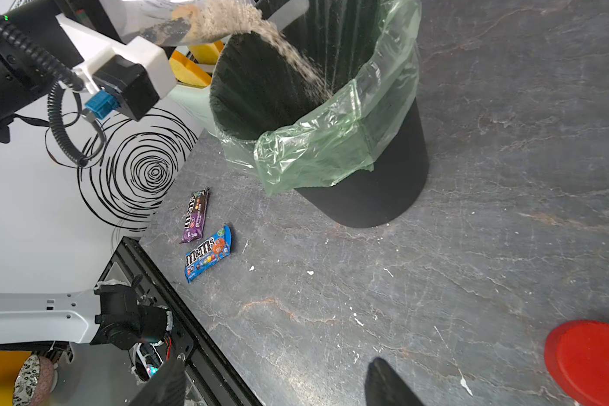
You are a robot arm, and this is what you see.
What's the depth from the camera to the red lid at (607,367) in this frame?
Approximately 24.3 cm.
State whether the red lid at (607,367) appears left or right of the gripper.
It's right for the red lid at (607,367).
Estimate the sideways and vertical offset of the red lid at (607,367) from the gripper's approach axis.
It's 27.6 cm right and 13.3 cm down.
